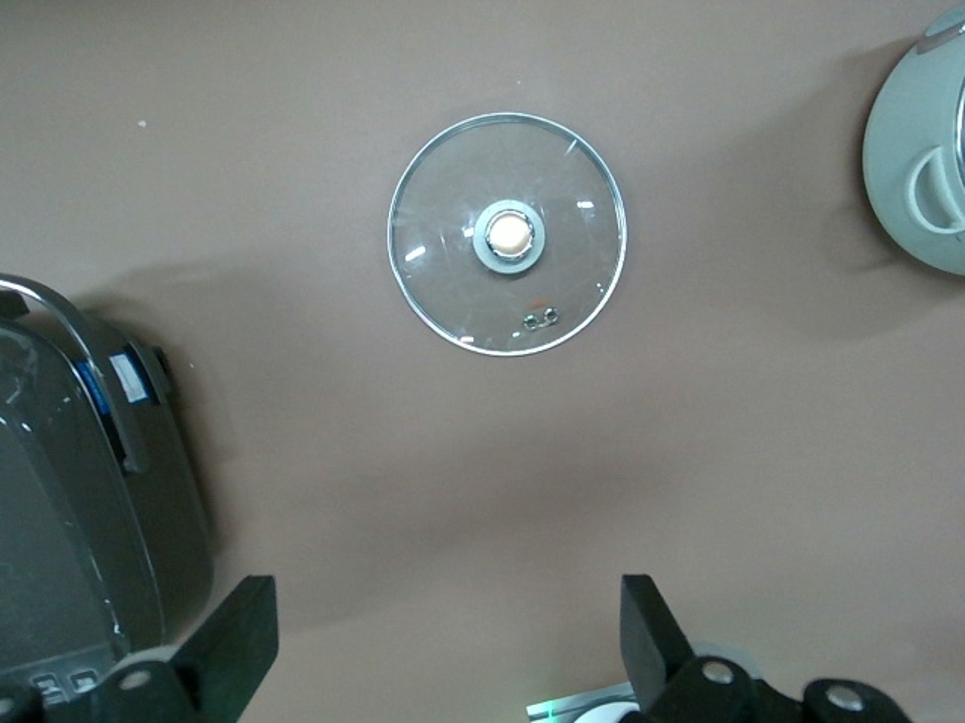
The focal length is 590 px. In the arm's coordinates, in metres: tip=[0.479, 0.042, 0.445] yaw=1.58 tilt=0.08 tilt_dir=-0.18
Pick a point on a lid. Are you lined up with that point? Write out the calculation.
Lid: at (507, 235)
Where the gripper would land: (483, 356)
Offset right in the image ≈ 0.026 m
Offset up in the image ≈ 0.119 m
Image right, in the arm's axes = (cos(yaw), sin(yaw)) = (cos(1.58), sin(1.58)) = (-0.009, 1.000)
Image up, in the arm's axes = (-sin(yaw), cos(yaw)) = (-1.000, -0.009)
Move = offset right · image right + offset up · image up = 0.026 · (-0.009, 1.000) + 0.119 · (-1.000, -0.009) = (-0.119, 0.025) m
New position = tip + move = (0.479, 0.042) + (-0.119, 0.025) = (0.360, 0.067) m
Length of the move = √((-0.119)² + 0.025²) = 0.122 m
Lined up (within 0.02 m)? 0.122 ≥ 0.02, so no
